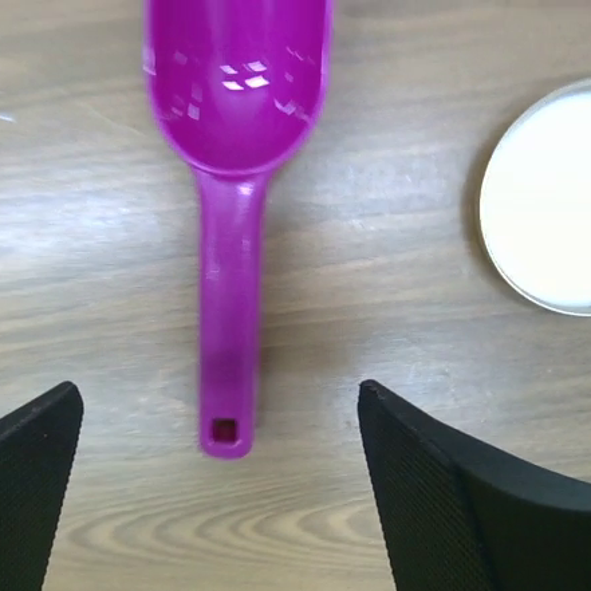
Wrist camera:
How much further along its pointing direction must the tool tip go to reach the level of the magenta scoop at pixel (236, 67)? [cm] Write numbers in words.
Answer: eleven centimetres
